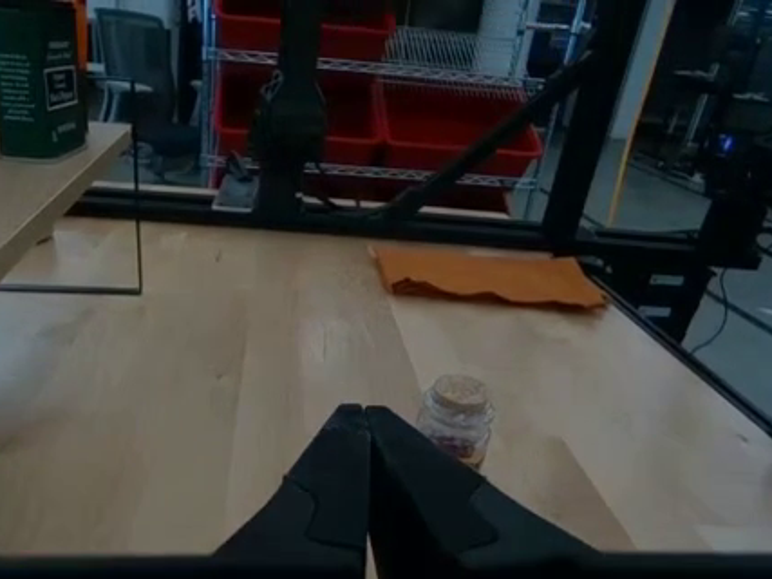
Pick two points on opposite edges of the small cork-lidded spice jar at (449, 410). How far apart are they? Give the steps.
Real size ≈ 4.1 cm
Opposite edges: (423, 397), (491, 431)
Apparent size = sqrt((491 - 423)^2 + (431 - 397)^2) = 76 px
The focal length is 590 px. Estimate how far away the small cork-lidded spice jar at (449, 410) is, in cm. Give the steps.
Distance = focal length * real size / apparent size = 590 * 4.1 / 76 = 31.8 cm
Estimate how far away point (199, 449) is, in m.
0.355
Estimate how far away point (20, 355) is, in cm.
42.8
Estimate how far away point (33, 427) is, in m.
0.358
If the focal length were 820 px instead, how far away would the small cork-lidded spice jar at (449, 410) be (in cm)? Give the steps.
Distance = focal length * real size / apparent size = 820 * 4.1 / 76 = 44.2 cm
